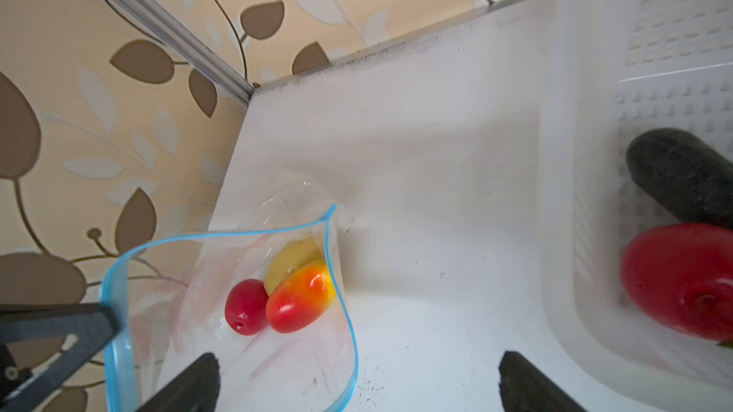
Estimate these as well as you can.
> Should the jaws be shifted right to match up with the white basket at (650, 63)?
Yes
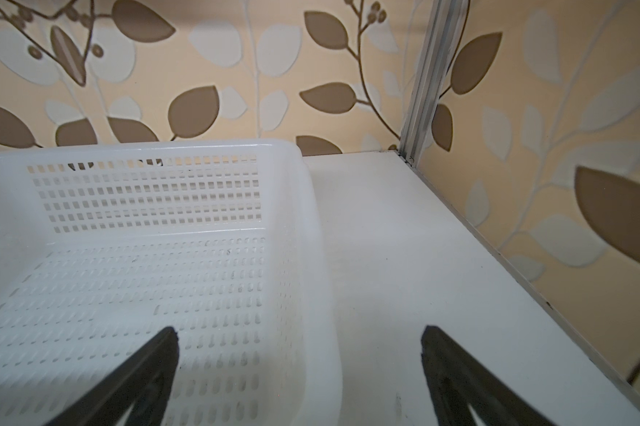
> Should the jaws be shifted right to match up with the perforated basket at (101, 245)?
No
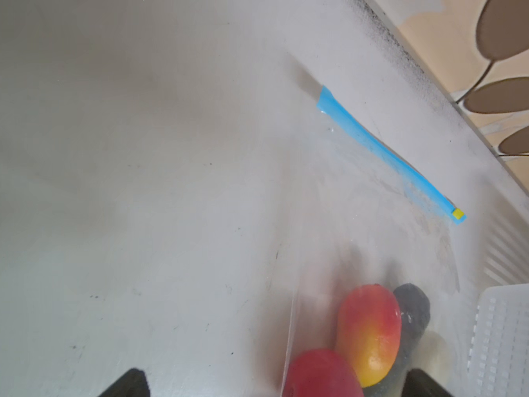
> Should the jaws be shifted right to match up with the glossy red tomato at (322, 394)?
Yes
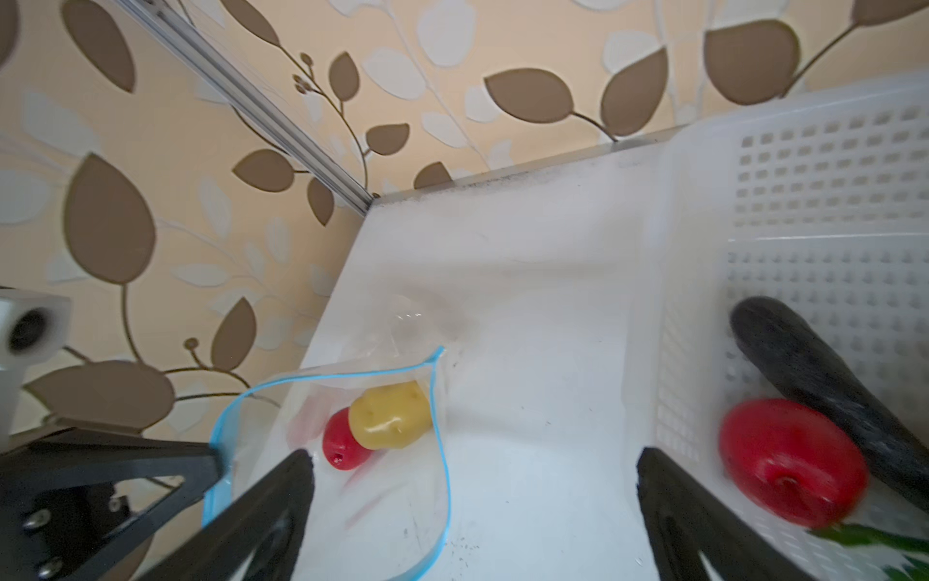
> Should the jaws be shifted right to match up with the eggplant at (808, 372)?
Yes
